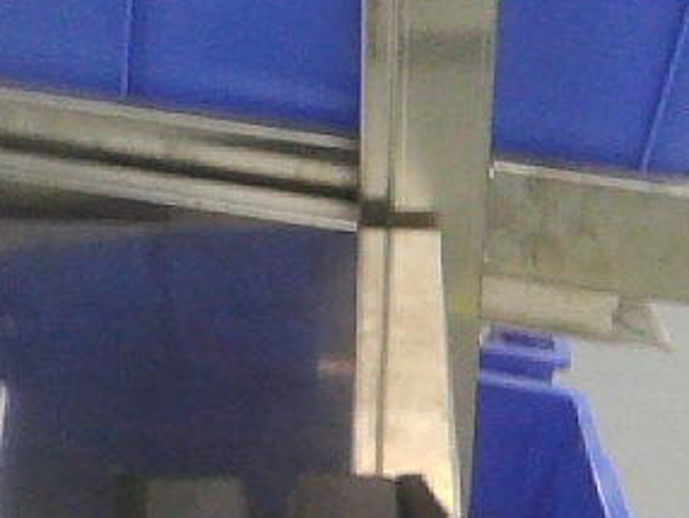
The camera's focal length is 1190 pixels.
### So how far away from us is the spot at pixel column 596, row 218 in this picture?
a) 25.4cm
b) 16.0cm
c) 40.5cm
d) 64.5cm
d

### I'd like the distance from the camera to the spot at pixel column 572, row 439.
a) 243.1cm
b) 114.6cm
b

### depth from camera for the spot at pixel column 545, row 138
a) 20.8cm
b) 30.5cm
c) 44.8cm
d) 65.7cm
d

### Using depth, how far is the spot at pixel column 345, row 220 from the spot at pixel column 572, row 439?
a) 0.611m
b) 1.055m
a

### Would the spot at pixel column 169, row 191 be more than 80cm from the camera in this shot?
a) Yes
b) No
b

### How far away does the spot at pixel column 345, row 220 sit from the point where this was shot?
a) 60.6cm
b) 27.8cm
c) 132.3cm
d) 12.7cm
a

